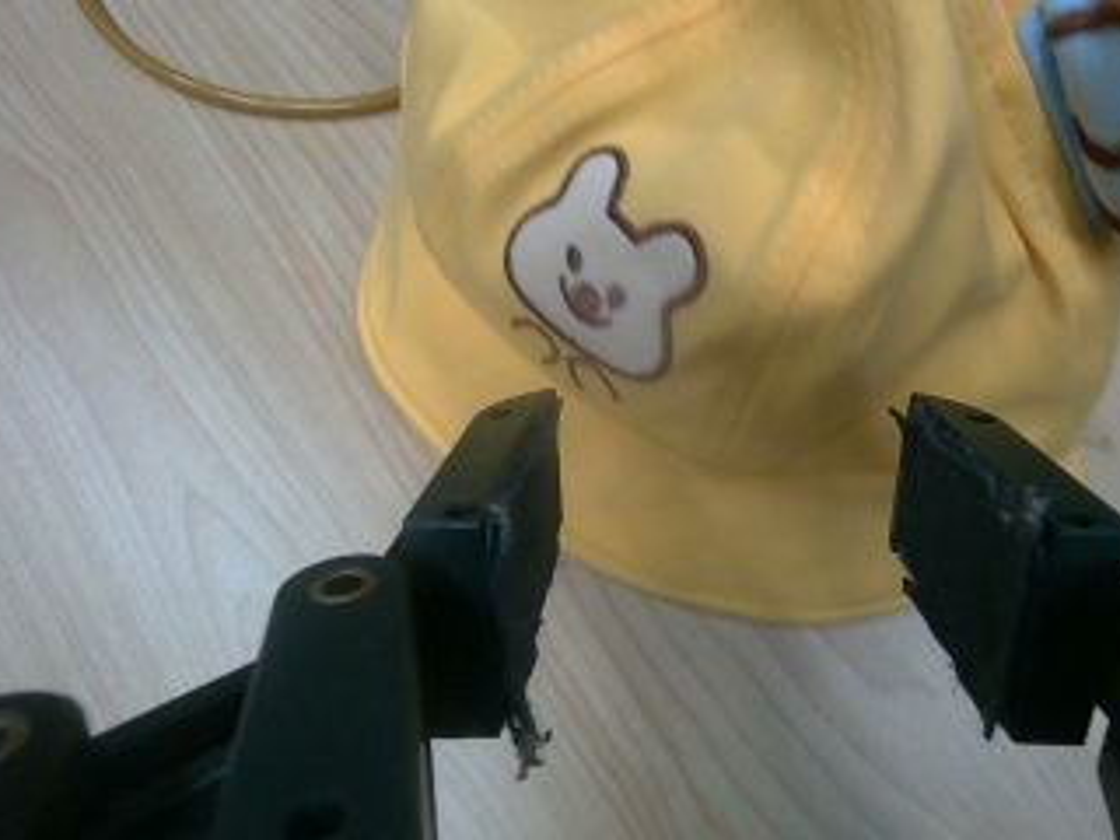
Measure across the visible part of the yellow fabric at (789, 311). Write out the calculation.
Real size ≈ 18.2 cm
Endpoints: (362, 311), (1118, 311)
Size in pixels = 1118 - 362 = 756 px
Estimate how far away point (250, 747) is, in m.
0.05
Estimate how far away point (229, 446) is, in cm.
20.1
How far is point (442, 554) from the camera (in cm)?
7.2
